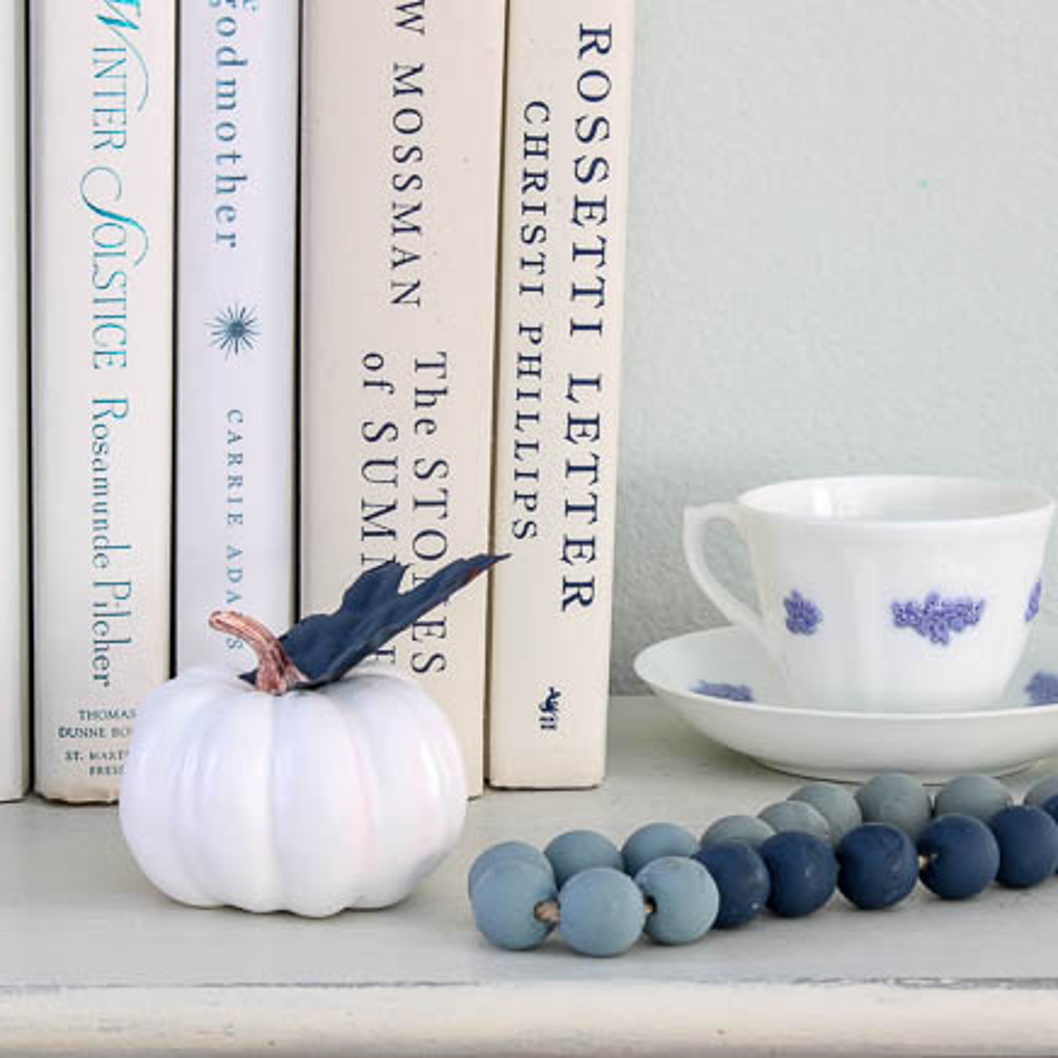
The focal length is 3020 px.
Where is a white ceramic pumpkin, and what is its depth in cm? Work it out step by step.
Position in the image: (294, 777)
Edge pixels: (120, 814), (459, 748)
Span in pixels = √((459 - 120)² + (814 - 748)²) = 345 px
Real span ≈ 8.7 cm
Distance from the camera = focal length · real span / span in pixels = 3020 · 8.7 / 345 = 76.2 cm
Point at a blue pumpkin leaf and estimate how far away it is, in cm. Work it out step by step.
Position in the image: (370, 617)
Edge pixels: (248, 680), (503, 556)
Span in pixels = √((503 - 248)² + (680 - 556)²) = 284 px
Real span ≈ 7.3 cm
Distance from the camera = focal length · real span / span in pixels = 3020 · 7.3 / 284 = 77.6 cm
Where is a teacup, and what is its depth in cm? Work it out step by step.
Position in the image: (886, 588)
Edge pixels: (692, 569), (1037, 598)
Span in pixels = √((1037 - 692)² + (598 - 569)²) = 346 px
Real span ≈ 9.7 cm
Distance from the camera = focal length · real span / span in pixels = 3020 · 9.7 / 346 = 84.7 cm
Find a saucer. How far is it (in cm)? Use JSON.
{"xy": [894, 741], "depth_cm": 84.3}
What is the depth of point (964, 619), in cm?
84.7
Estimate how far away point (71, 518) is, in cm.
83.8
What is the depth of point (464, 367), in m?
0.84
